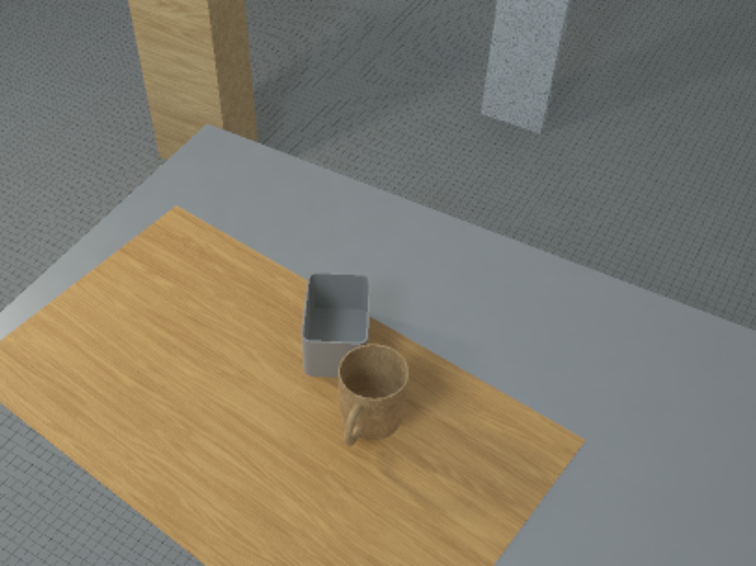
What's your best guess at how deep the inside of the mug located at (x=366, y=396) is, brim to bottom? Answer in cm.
approx. 9 cm
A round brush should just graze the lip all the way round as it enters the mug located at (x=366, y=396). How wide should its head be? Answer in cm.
approx. 8 cm
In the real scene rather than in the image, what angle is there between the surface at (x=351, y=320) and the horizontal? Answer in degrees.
approx. 0 degrees
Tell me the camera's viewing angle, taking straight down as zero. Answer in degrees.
approx. 43 degrees
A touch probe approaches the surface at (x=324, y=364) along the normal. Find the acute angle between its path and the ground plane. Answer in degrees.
approx. 0 degrees
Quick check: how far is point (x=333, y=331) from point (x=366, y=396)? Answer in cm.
approx. 12 cm
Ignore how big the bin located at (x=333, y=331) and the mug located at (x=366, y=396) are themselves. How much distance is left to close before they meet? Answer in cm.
approx. 2 cm
